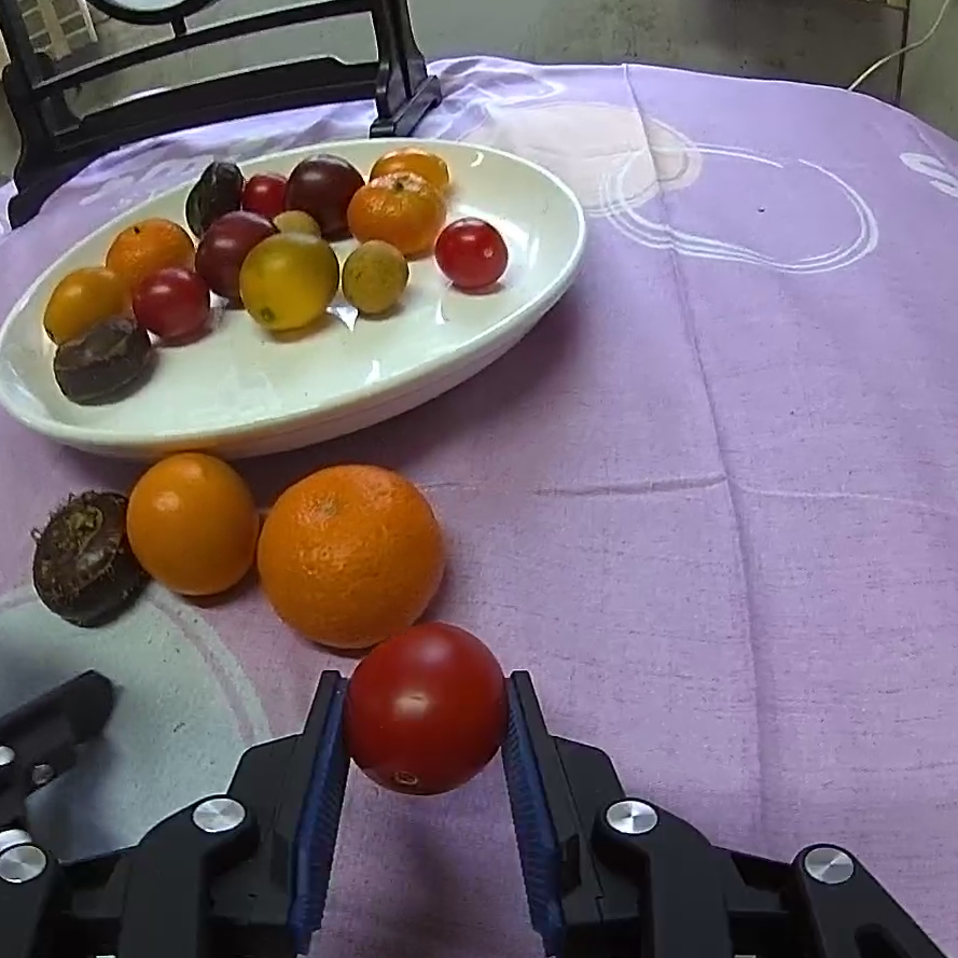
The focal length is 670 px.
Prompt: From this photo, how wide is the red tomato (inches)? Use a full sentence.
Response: The true width of the red tomato is 1.1 inches.

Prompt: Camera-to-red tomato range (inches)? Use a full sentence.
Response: By my estimate, the red tomato is 4.2 inches from the camera.

